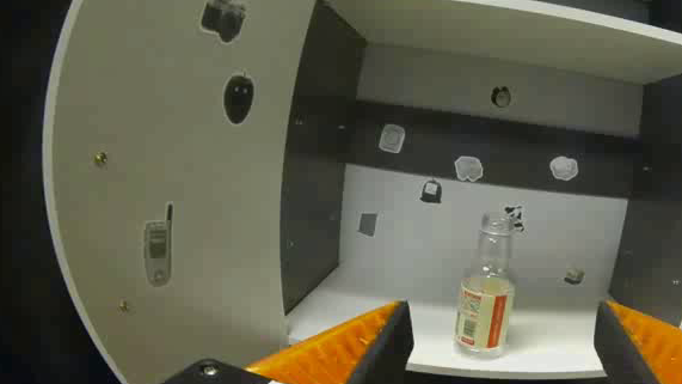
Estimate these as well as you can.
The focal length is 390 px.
depth of the bottle at (x=486, y=286) ... 363 mm
depth of the spot at (x=258, y=172) ... 346 mm
depth of the spot at (x=430, y=105) ... 576 mm
depth of the spot at (x=552, y=152) ... 515 mm
depth of the spot at (x=212, y=163) ... 280 mm
depth of the spot at (x=315, y=303) ... 525 mm
the spot at (x=489, y=6) camera depth ... 322 mm
